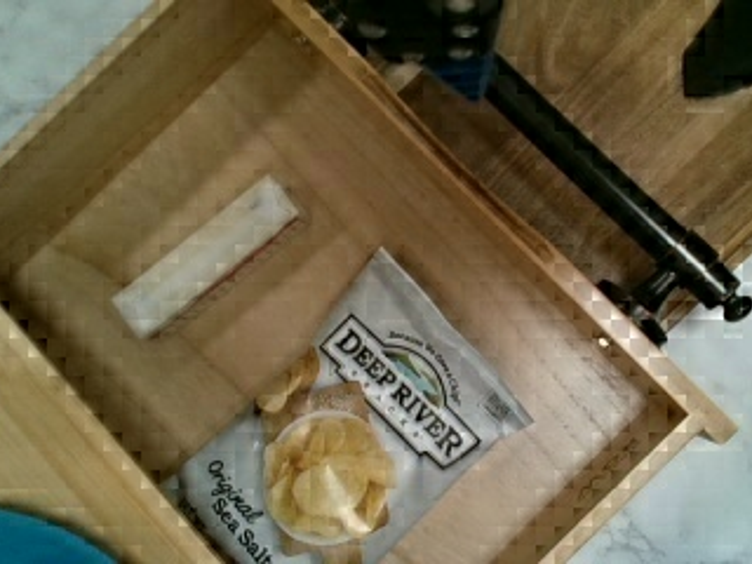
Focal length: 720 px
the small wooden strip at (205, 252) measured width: 31 millimetres
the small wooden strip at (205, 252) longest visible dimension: 115 millimetres
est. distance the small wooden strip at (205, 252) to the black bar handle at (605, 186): 224 millimetres
